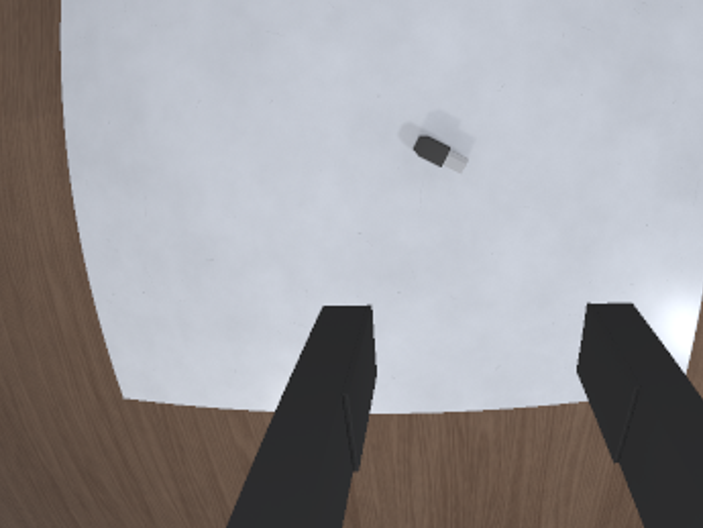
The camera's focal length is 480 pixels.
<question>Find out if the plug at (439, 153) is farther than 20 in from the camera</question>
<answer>Nope.</answer>
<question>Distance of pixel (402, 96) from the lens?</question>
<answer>12.7 in.</answer>
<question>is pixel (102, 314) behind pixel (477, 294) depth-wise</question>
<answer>Yep.</answer>
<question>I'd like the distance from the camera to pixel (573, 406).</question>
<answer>45.3 in.</answer>
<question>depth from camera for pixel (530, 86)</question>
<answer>12.1 in.</answer>
